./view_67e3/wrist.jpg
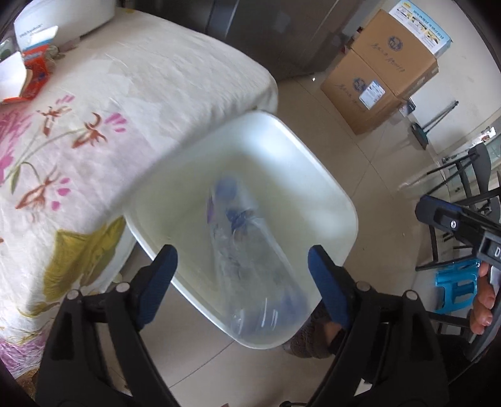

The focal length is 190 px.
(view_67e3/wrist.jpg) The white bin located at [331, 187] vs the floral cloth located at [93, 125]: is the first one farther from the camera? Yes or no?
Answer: Yes
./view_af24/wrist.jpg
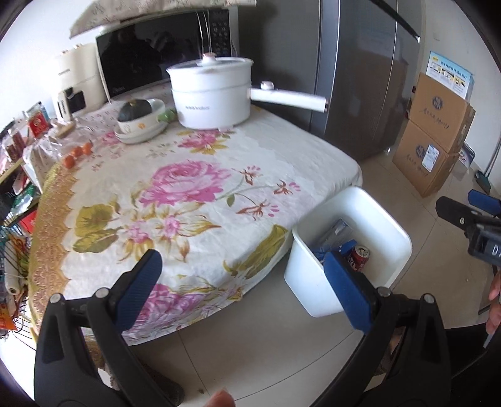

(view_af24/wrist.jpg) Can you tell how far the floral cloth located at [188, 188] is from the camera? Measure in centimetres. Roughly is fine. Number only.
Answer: 34
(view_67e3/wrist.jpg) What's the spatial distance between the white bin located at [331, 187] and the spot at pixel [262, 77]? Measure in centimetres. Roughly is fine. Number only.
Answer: 17
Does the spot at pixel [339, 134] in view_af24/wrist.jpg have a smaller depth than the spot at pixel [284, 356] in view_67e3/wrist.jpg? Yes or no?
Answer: No
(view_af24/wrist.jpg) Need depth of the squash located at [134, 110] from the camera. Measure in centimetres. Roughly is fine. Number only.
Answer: 42
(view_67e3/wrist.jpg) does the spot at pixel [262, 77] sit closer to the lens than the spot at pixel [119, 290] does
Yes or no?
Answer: No
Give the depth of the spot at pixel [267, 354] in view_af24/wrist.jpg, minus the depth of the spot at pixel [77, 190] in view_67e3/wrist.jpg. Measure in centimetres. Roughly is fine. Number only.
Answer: 27
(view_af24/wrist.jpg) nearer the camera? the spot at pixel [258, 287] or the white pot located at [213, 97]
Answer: white pot located at [213, 97]
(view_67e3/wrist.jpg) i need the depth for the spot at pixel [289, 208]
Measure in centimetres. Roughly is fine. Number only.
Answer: 32
